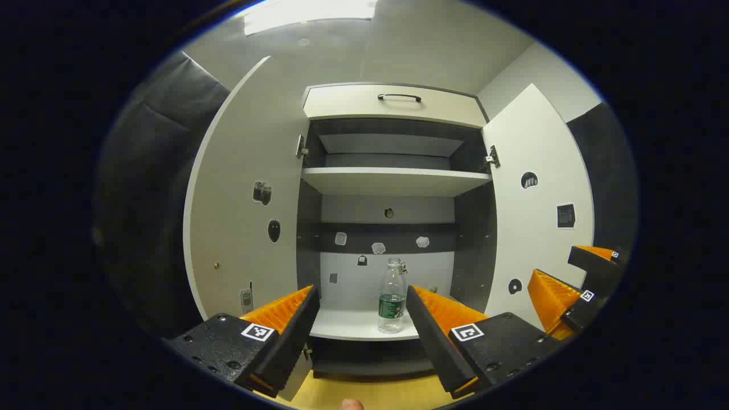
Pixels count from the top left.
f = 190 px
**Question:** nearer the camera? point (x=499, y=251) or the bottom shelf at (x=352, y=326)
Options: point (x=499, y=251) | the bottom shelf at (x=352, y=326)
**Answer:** point (x=499, y=251)

